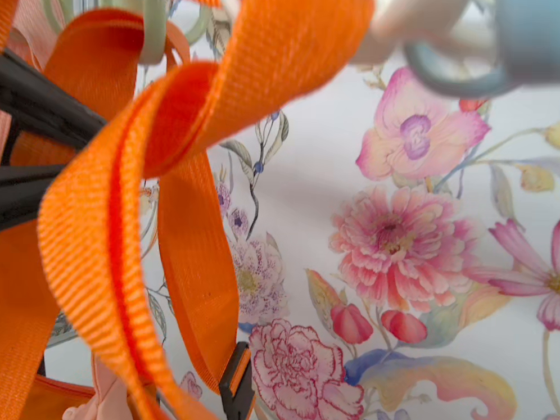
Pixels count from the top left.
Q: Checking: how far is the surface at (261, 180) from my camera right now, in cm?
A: 42.4
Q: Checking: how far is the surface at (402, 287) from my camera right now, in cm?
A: 33.9
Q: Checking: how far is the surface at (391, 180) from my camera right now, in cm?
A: 33.6
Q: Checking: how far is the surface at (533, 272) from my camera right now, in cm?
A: 28.2
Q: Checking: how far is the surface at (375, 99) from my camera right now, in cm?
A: 33.8
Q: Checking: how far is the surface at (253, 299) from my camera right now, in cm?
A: 45.4
